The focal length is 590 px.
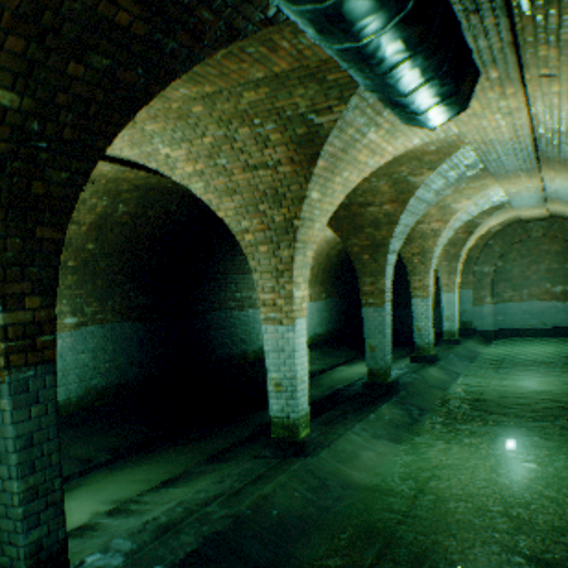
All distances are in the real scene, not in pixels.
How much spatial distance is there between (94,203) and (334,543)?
712 centimetres

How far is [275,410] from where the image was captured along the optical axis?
823 cm

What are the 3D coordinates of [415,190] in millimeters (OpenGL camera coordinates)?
(2257, 1610, -11683)

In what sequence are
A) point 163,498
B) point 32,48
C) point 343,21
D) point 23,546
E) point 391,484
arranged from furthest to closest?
point 391,484 > point 163,498 > point 23,546 > point 32,48 > point 343,21

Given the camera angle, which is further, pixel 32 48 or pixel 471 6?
pixel 471 6

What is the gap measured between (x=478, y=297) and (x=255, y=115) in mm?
21255

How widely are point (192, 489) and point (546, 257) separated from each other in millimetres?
21898

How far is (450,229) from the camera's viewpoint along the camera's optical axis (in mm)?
17490

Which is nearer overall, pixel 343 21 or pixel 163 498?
pixel 343 21

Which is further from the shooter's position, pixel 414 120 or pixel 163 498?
pixel 163 498

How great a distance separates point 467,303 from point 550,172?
41.8ft

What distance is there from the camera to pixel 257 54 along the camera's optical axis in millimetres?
5612

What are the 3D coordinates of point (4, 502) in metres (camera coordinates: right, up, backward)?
(-1.85, -1.45, -3.52)

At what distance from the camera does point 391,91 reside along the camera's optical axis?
3.97 m

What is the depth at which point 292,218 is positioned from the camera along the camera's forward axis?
25.7 ft

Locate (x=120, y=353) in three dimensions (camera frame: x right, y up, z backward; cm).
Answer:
(-356, -150, -1235)

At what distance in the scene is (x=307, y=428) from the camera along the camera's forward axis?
27.5 feet

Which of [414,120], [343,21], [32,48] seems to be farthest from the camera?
[414,120]

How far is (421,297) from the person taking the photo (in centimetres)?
1745

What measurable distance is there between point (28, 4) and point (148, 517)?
17.2ft

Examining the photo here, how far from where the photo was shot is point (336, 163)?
7780mm

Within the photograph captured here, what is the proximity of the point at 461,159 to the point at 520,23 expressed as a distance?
5.66 m

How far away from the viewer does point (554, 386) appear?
51.1 feet
